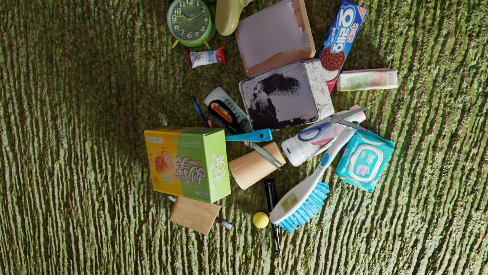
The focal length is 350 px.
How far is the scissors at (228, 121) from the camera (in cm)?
80.0
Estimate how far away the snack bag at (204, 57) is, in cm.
83.3
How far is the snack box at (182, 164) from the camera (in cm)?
82.2
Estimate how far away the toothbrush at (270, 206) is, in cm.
89.0
